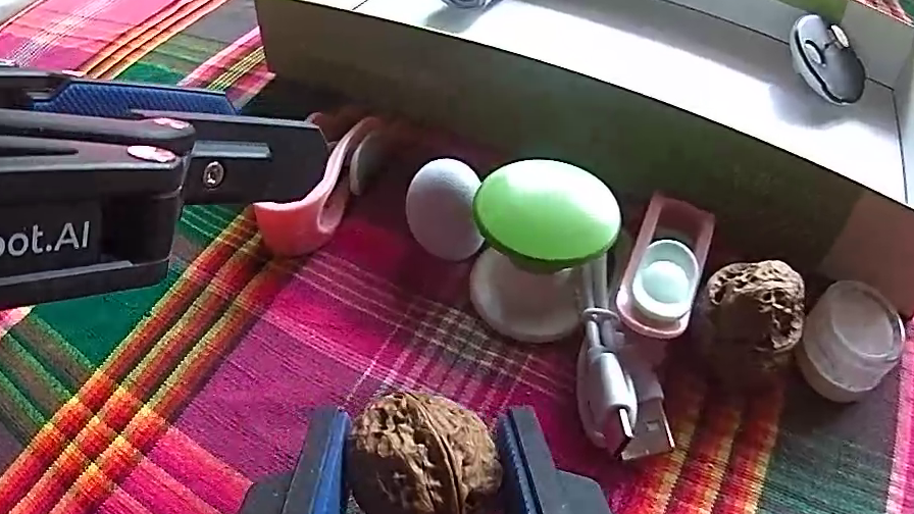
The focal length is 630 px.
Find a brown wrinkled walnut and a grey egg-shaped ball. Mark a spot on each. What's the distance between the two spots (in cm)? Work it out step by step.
Brown wrinkled walnut: pixel (422, 467), depth ≈ 10.2 cm
Grey egg-shaped ball: pixel (442, 208), depth ≈ 15.5 cm
Difference in the image plane ≈ 4.9 cm
Depth difference = 15.5 - 10.2 = 5.3 cm
Distance = √(difference in the image plane² + depth difference²) = √(4.9² + 5.3²) = 7.2 cm
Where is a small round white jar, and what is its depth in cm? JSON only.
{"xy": [851, 339], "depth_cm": 12.5}
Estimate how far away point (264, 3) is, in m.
0.20
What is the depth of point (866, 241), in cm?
14.0
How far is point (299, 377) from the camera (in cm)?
14.6
